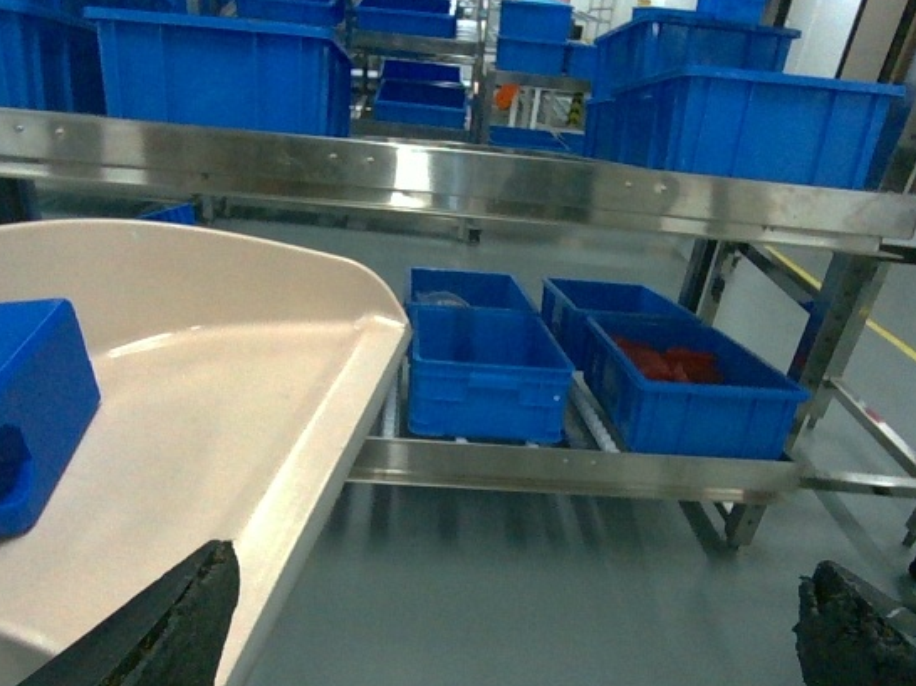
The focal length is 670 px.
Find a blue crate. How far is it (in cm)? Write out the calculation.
Position in the image: (502, 400)
Edges: (410, 369), (570, 379)
Apparent size = sqrt((570 - 410)**2 + (379 - 369)**2) = 160 px
Actual size ~ 32.4 cm
Depth = focal length * actual size / apparent size = 670 * 32.4 / 160 = 135.7 cm
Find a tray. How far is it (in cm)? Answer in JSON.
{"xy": [245, 354], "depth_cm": 31.1}
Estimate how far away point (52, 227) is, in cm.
30.3
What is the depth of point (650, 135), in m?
1.180
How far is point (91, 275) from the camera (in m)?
0.307
